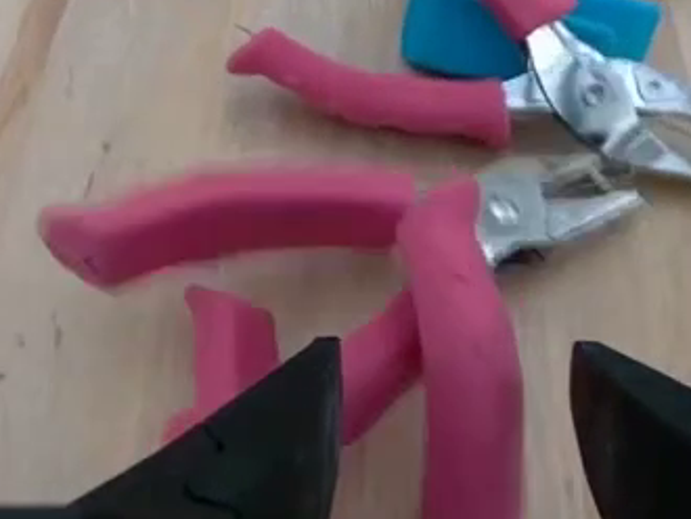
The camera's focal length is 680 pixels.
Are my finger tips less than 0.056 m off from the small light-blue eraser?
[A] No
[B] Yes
[A]
